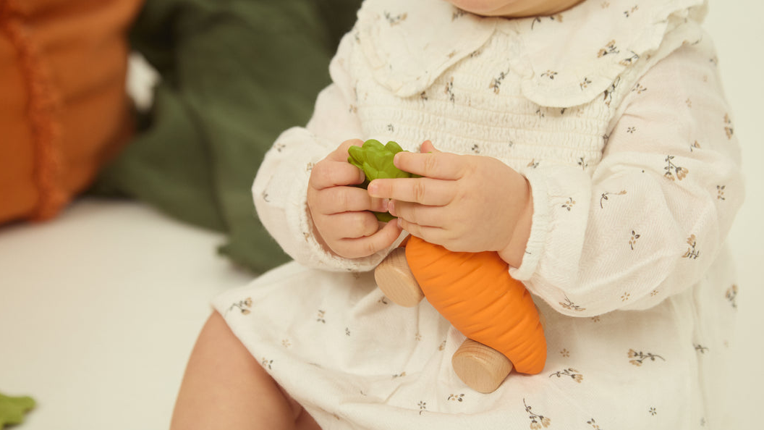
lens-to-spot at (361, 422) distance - 75.6cm
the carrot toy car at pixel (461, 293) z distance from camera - 72.0cm
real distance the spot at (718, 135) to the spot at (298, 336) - 31.9cm
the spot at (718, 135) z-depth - 80.5cm
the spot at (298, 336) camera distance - 84.4cm
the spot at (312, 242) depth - 80.4cm
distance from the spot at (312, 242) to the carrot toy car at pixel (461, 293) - 13.2cm
